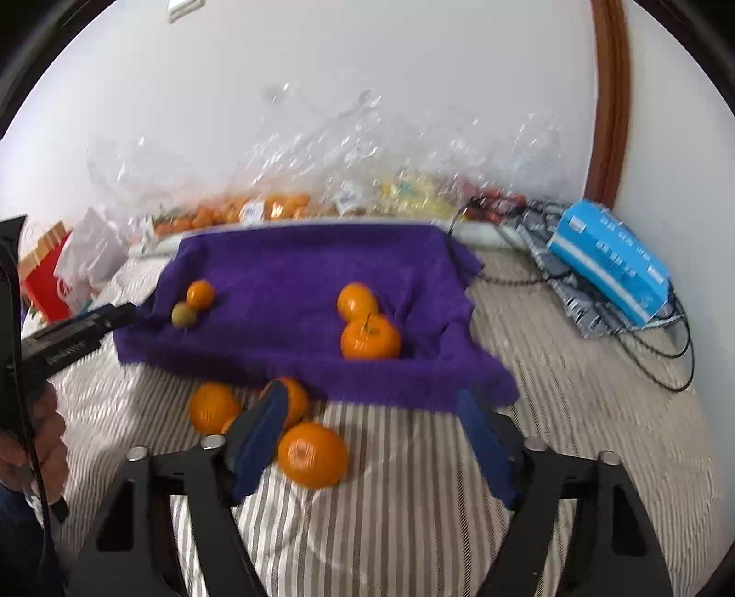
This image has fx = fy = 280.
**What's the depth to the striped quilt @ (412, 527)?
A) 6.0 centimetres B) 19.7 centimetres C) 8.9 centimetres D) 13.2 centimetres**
D

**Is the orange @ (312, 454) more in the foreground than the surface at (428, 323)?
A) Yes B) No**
A

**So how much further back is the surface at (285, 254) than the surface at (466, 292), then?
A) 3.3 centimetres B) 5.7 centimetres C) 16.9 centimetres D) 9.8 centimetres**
B

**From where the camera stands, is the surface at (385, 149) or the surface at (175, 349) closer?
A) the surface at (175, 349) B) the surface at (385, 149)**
A

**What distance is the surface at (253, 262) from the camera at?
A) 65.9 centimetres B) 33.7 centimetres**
B

